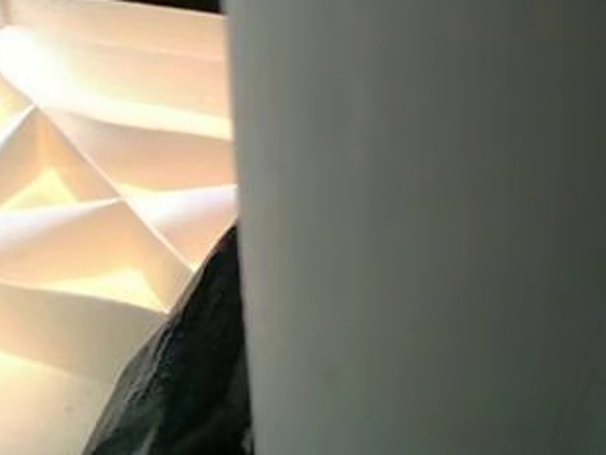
Question: What's the length of the vector from the spot at (x=161, y=365) to the spot at (x=177, y=328)? (in millimetres) Use a full sentence.
Answer: The real-world distance between the spot at (x=161, y=365) and the spot at (x=177, y=328) is approximately 4mm.

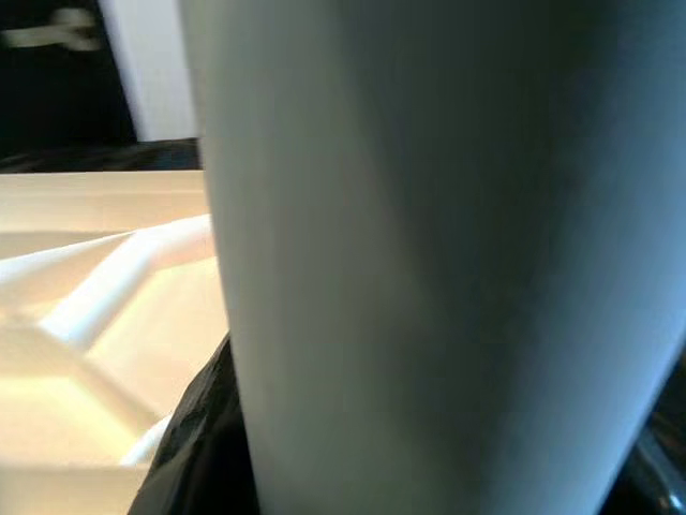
Question: What's the length of the vector from the spot at (x=407, y=104) to the spot at (x=414, y=313)? (in millimetres) Use a full sentence.
Answer: The real-world distance between the spot at (x=407, y=104) and the spot at (x=414, y=313) is approximately 23mm.

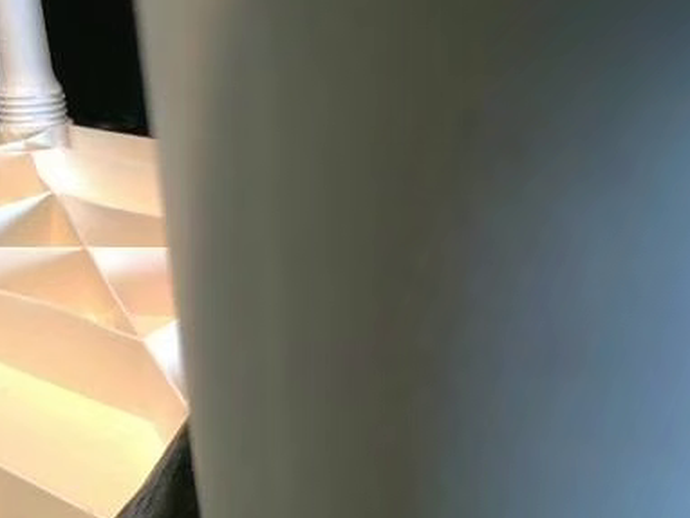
Question: What's the length of the vector from the spot at (x=38, y=179) to the spot at (x=170, y=500)? (in millimetres) Use a full sentence.
Answer: The real-world distance between the spot at (x=38, y=179) and the spot at (x=170, y=500) is approximately 452mm.

